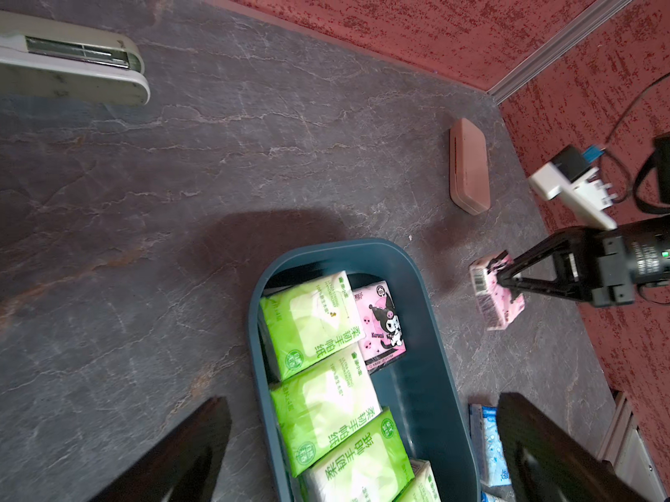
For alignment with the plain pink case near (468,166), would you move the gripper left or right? right
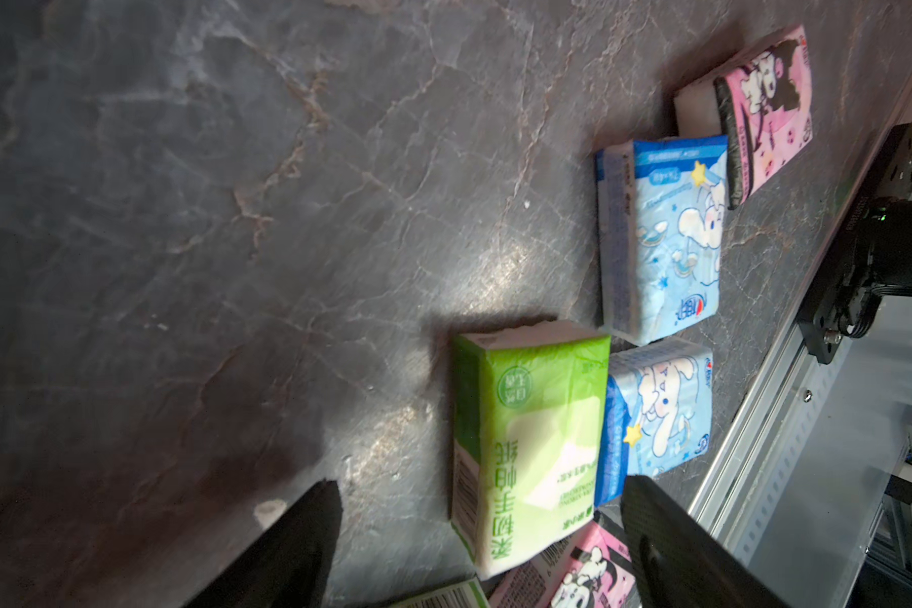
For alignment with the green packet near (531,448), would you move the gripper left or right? right
